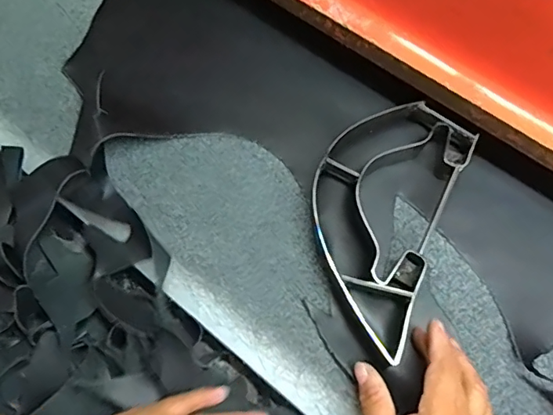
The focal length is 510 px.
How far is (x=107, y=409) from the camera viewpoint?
1.346 feet

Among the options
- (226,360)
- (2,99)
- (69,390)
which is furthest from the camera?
(2,99)

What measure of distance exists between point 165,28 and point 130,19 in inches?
1.56

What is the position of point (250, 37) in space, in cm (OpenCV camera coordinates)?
(-3.0, -19.3, 57.5)

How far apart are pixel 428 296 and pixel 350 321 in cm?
7.4

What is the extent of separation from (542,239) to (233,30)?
38.9 centimetres

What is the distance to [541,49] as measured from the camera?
39.1 cm

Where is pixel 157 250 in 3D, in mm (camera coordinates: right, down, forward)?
(-105, 38, 449)

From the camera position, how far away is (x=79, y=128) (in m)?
0.492

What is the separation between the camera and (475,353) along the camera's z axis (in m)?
0.430

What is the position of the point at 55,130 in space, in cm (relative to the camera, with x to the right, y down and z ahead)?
(-21.9, -7.7, 50.4)

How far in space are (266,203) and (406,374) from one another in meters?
0.192

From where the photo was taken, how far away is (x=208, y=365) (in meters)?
0.454

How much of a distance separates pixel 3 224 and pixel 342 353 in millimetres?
322

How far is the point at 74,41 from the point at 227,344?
1.189ft

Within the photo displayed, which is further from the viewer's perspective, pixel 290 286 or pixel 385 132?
pixel 385 132

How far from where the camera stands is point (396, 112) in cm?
49.0

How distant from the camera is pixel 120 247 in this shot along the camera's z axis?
461mm

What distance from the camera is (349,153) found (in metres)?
0.497

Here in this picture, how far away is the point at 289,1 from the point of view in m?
0.498

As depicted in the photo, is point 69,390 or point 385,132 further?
point 385,132

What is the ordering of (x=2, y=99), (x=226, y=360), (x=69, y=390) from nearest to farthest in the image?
(x=69, y=390), (x=226, y=360), (x=2, y=99)
